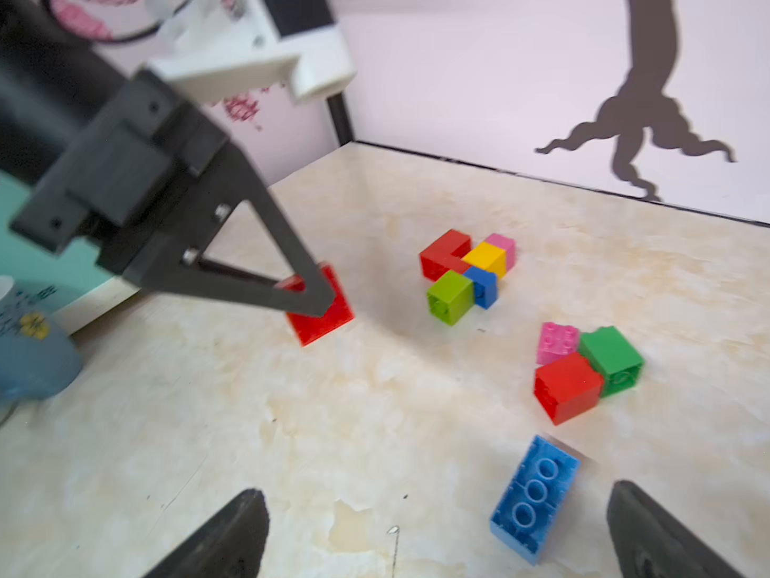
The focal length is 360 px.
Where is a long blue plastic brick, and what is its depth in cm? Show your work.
Location: (536, 499)
Opposite edges: (509, 547), (562, 448)
Size in the image = √((562 − 509)² + (547 − 448)²) = 112 px
True size ≈ 6.8 cm
Depth = focal length × true size / size in the image = 360 × 6.8 / 112 = 21.9 cm
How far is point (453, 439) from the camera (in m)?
0.284
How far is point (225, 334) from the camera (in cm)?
40.6
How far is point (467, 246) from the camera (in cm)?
41.6
